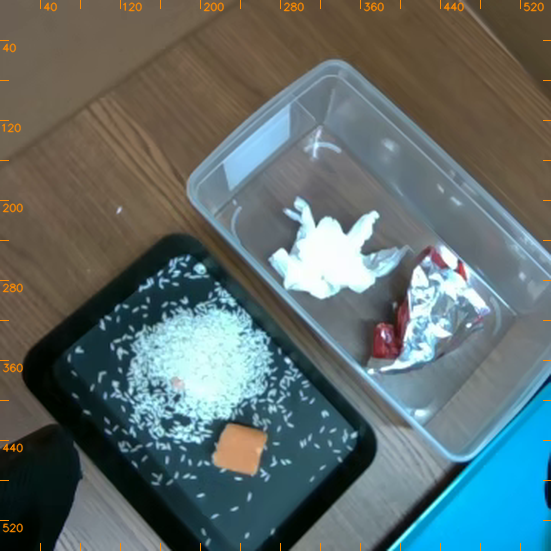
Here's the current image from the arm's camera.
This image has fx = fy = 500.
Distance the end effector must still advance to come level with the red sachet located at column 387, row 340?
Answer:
Roughly 303 millimetres
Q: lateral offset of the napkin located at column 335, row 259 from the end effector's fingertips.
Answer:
Right by 20 millimetres
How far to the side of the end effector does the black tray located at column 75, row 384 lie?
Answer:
Left by 215 millimetres
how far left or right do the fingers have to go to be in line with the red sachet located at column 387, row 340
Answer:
Right by 66 millimetres
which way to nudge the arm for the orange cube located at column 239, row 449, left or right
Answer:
Left
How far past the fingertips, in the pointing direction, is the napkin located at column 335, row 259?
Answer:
Roughly 348 millimetres
